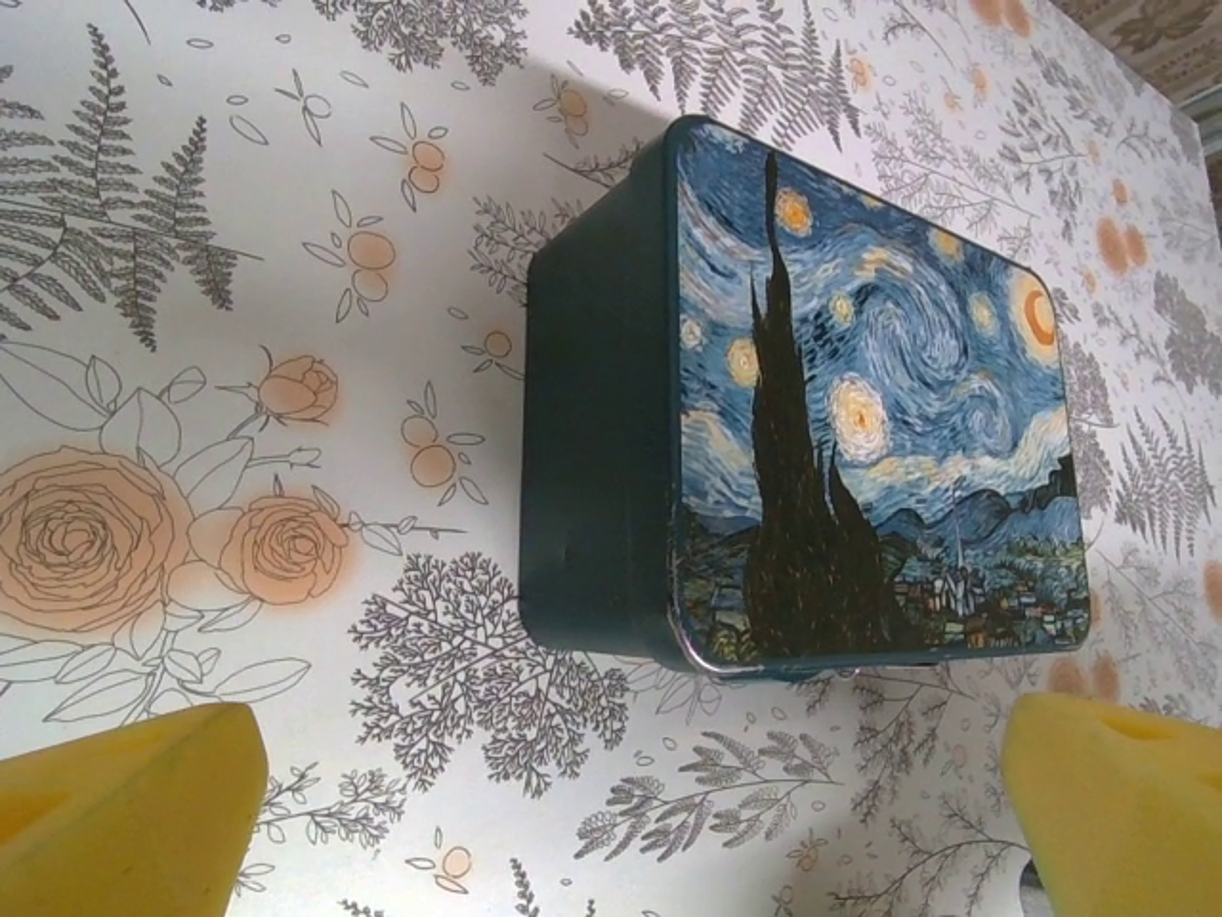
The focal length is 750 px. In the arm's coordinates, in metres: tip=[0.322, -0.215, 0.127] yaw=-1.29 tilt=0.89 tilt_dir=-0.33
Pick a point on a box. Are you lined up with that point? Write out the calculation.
Box: at (860, 402)
Going straight down, the gripper lands at: (368, 690)
Error right in the image ≈ 0.097 m
Error up in the image ≈ 0.070 m
Image right, in the arm's axes = (cos(yaw), sin(yaw)) = (cos(-1.29), sin(-1.29)) = (0.277, -0.961)
Image up, in the arm's axes = (-sin(yaw), cos(yaw)) = (0.961, 0.277)
Move = error right × image right + error up × image up = 0.097 × (0.277, -0.961) + 0.070 × (0.961, 0.277) = (0.094, -0.074) m
Target = tip + move = (0.322, -0.215) + (0.094, -0.074) = (0.416, -0.289) m
Distance to move = √(0.094² + (-0.074)²) = 0.120 m
Lined up (within 0.02 m)? 0.120 ≥ 0.02, so no
